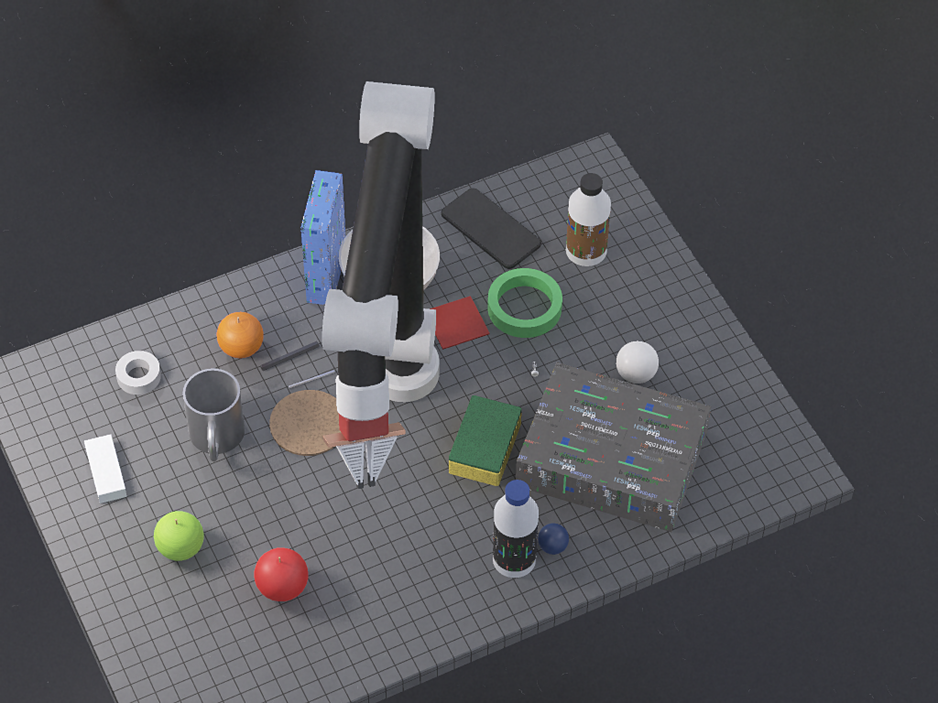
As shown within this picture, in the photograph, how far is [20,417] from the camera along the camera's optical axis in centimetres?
317.2

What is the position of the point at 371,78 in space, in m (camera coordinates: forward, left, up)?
(4.585, 0.187, 0.524)

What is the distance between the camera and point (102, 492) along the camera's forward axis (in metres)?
3.080

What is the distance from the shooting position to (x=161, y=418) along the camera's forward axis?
3173mm

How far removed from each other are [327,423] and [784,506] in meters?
0.609

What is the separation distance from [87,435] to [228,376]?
0.695 feet

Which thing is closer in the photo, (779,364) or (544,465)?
(544,465)

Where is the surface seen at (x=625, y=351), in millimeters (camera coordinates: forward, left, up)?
(3182, -208, 1)

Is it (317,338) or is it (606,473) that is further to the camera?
(317,338)

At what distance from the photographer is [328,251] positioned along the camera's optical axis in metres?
3.186

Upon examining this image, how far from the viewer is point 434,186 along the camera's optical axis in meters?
4.429

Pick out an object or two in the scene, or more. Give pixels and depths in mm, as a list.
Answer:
- box (105, 469): 3101 mm

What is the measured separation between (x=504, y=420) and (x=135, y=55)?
69.56 inches

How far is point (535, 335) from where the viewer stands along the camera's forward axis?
10.678 ft

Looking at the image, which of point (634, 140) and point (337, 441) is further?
point (634, 140)

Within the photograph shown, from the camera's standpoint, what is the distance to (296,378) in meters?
3.213

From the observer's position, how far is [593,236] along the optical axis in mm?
3276

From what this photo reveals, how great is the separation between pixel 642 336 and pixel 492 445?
29.3 centimetres
